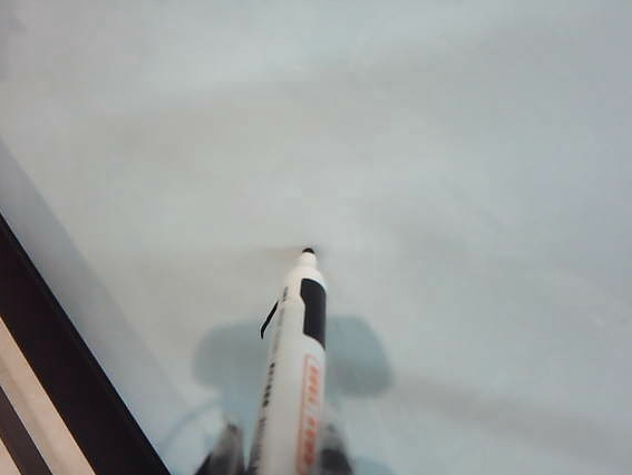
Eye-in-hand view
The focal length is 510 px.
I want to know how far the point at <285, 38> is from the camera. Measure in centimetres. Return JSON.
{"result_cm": 35.1}
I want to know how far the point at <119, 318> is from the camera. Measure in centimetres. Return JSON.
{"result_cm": 32.8}
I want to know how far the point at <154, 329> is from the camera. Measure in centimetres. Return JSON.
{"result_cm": 31.4}
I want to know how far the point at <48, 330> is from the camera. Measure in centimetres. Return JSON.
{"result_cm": 37.8}
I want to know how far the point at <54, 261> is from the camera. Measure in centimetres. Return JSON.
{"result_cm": 37.8}
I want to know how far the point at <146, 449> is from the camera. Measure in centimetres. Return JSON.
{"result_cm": 34.4}
